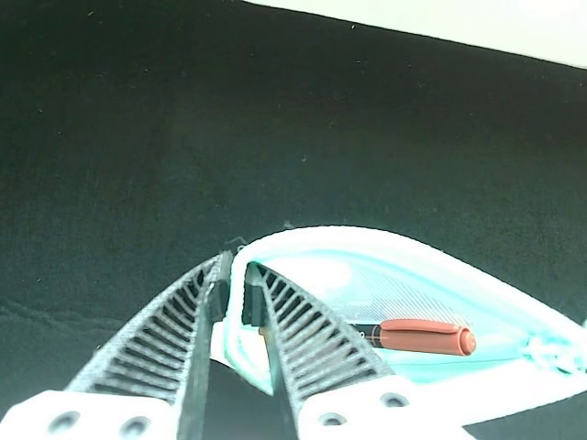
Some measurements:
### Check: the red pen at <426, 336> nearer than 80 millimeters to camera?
No

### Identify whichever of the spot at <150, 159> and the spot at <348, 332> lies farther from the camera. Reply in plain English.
The spot at <150, 159>, I'd say.

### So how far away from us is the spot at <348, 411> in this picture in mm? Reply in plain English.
Roughly 73 millimeters from the viewpoint.

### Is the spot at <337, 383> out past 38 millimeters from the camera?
Yes

